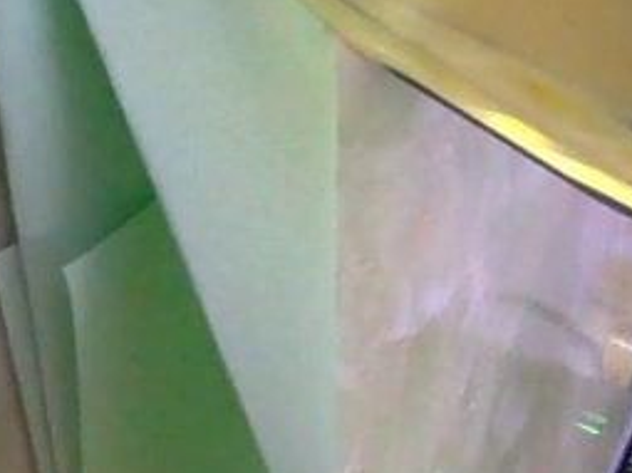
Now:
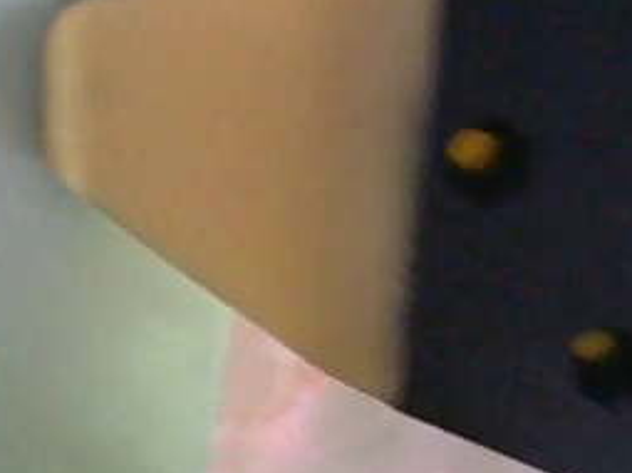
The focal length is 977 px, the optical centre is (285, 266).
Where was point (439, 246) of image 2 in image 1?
moved
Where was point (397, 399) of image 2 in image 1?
moved
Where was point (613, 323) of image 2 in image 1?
moved
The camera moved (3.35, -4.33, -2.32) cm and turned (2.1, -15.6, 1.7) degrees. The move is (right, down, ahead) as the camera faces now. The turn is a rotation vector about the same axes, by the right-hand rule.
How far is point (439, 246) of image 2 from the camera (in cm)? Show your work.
Match in image 1: it moved, so can't triangulate
Estimated depth ≈ 6.5 cm
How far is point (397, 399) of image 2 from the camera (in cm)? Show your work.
Match in image 1: it moved, so can't triangulate
Estimated depth ≈ 6.8 cm
